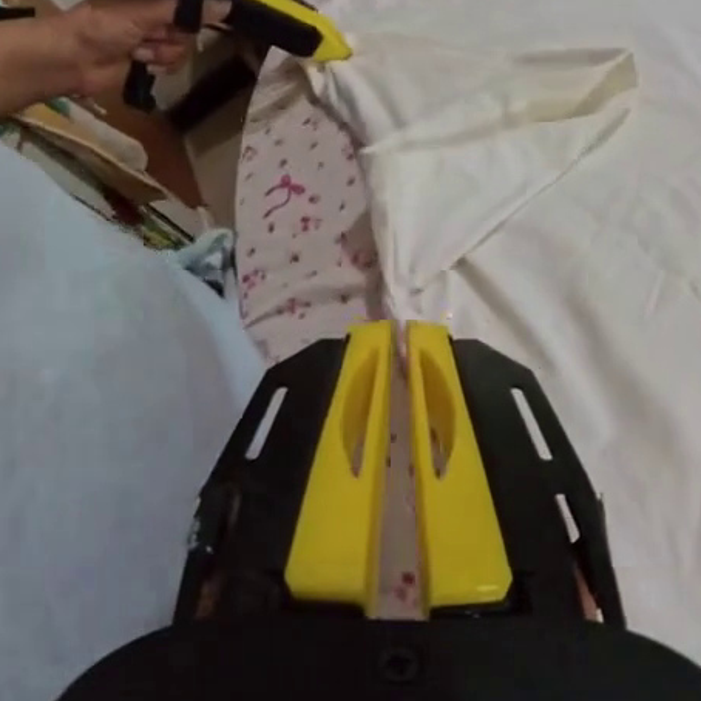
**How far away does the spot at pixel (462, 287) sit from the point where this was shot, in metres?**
The depth is 0.195 metres.

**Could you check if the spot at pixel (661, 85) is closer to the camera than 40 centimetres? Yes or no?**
Yes

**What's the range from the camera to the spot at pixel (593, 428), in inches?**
Roughly 6.2 inches.

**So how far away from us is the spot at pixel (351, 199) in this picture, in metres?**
Approximately 0.241 metres.

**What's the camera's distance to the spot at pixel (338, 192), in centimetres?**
Roughly 24.6 centimetres.

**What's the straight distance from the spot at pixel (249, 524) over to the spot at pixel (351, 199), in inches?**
The distance is about 8.1 inches.

